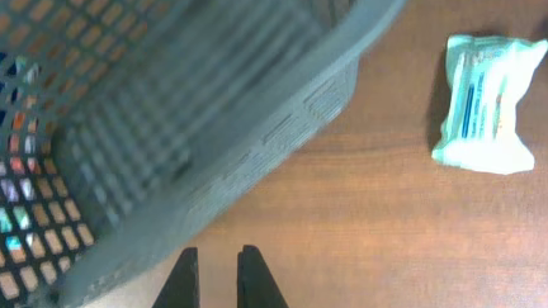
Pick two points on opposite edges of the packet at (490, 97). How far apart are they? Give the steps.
Physical size: about 12.2 cm
Edge pixels: (481, 170), (498, 37)
Apparent size = sqrt((498 - 481)^2 + (170 - 37)^2) = 134 px
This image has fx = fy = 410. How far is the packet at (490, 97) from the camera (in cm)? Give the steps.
Distance = focal length * physical size / apparent size = 410 * 12.2 / 134 = 37.3 cm
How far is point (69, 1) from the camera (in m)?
0.425
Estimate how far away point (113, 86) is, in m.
0.538
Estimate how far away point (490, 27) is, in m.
0.402
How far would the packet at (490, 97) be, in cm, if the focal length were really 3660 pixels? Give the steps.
Distance = focal length * physical size / apparent size = 3660 * 12.2 / 134 = 333.2 cm
